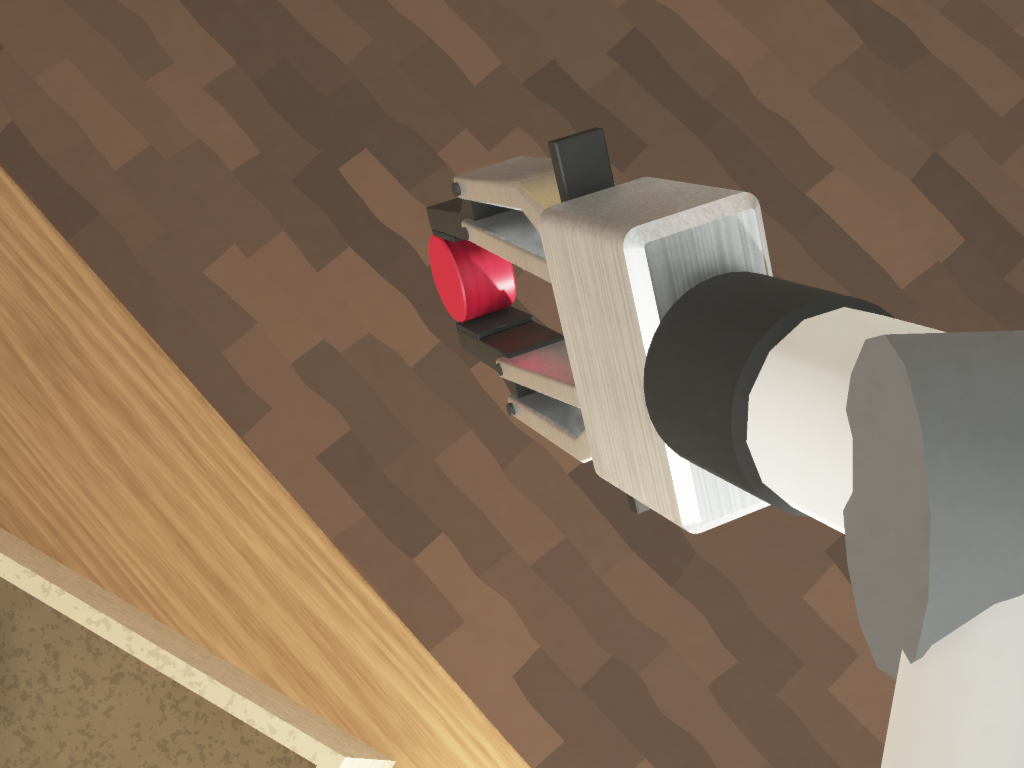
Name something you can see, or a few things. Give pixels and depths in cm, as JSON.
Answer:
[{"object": "cylinder", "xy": [470, 278], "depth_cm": 51.0}]

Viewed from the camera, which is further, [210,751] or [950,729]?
[210,751]

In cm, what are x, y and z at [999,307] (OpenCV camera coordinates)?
(58.7, -9.2, 170.4)

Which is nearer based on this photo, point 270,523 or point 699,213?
point 699,213

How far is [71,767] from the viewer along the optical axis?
769mm

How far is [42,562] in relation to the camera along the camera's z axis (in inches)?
27.38

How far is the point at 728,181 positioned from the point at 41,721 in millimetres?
1191

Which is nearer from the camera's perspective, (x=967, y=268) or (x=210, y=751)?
(x=210, y=751)

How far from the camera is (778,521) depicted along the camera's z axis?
1.639 metres

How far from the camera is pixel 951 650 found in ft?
0.733

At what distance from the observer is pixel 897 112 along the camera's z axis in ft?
5.818

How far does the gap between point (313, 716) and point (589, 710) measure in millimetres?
893

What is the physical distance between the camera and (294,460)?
5.462ft

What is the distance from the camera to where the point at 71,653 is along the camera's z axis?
785 mm

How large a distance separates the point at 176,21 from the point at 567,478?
2.551ft

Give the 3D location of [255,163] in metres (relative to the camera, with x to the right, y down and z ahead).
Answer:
(-0.320, -0.275, 1.765)

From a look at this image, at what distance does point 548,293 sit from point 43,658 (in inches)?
39.91

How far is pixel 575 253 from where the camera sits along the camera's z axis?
372 mm
